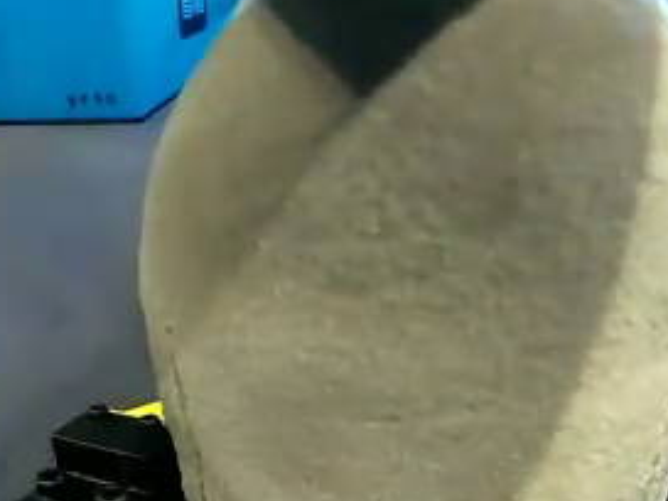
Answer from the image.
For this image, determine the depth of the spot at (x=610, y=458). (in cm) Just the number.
4.8
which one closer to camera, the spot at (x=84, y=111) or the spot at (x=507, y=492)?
spot at (x=507, y=492)
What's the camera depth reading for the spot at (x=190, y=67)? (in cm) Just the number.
41.9
